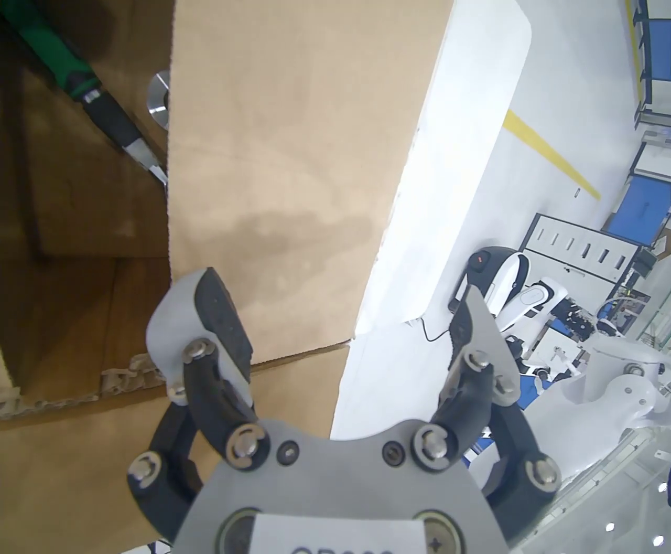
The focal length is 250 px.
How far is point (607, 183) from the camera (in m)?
3.822
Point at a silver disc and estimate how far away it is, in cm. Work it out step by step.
Position in the image: (155, 99)
Edge pixels: (156, 123), (158, 72)
Size in the image = sqrt((158 - 156)^2 + (123 - 72)^2) = 51 px
Actual size ≈ 3.1 cm
Distance from the camera = focal length * actual size / size in the image = 250 * 3.1 / 51 = 15.2 cm
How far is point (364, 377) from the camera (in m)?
1.905
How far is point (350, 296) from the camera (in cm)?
17.9
